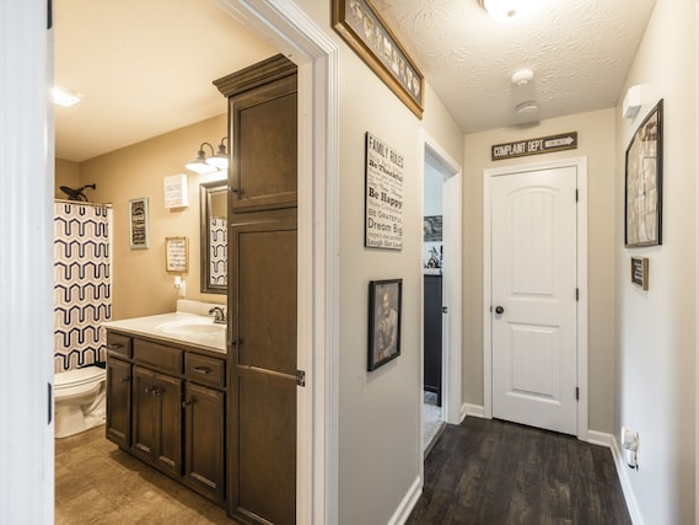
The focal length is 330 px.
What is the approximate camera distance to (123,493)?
2.05m

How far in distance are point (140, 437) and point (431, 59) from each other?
2.93 meters

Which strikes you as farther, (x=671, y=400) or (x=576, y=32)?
(x=576, y=32)

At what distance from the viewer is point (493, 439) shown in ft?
8.28

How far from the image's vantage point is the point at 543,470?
2.13 meters

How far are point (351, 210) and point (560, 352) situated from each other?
226 cm

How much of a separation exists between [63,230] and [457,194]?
11.8 feet

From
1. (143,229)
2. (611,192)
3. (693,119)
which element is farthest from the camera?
(143,229)

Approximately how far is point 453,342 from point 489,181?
1.43 meters

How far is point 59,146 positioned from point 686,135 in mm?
4622

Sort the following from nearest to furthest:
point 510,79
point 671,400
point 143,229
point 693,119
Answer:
1. point 693,119
2. point 671,400
3. point 510,79
4. point 143,229

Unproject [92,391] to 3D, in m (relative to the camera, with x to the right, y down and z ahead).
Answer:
(-2.08, 1.05, 2.84)

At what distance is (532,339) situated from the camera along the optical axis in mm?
2668

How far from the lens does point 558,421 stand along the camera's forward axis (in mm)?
2566

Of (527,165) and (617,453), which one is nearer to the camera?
(617,453)

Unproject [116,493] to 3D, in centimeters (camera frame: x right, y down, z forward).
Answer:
(-137, 137, 205)

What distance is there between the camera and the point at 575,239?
8.25ft

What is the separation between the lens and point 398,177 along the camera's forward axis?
1.71 metres

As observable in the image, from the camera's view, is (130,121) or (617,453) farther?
(130,121)

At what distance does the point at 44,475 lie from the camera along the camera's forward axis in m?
0.54

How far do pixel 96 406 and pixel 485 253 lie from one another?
11.8ft

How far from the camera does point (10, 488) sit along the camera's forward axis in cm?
49

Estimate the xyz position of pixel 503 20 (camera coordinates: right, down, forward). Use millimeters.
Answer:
(698, -1094, 1475)
